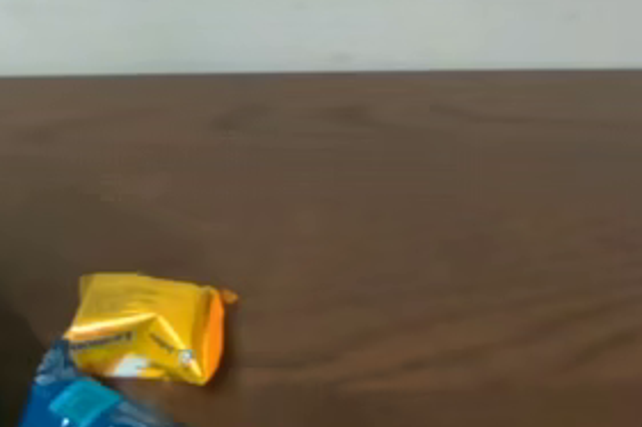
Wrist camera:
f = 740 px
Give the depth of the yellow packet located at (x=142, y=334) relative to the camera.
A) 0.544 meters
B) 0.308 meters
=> B
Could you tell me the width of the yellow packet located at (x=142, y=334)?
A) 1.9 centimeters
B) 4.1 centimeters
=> B
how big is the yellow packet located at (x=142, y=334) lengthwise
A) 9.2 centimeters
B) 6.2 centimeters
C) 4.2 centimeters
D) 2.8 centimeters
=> B
